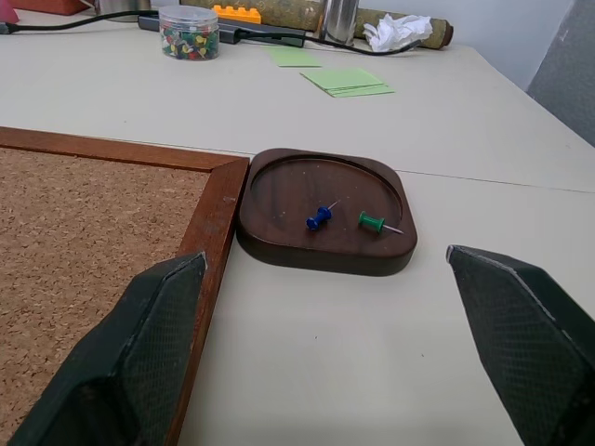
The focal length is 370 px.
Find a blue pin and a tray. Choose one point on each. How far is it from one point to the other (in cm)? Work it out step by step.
Blue pin: at (319, 218), depth ~ 18.5 cm
Tray: at (325, 252), depth ~ 17.5 cm
Offset in the image plane ~ 1.6 cm
Depth offset = 18.5 - 17.5 = 1.0 cm
Straight-line distance = sqrt(offset in the image plane**2 + depth offset**2) = sqrt(1.6**2 + 1.0**2) = 1.9 cm
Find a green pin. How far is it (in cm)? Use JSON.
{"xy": [372, 223], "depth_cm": 19.1}
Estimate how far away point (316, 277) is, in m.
0.177
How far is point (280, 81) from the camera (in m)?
0.380
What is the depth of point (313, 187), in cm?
21.8
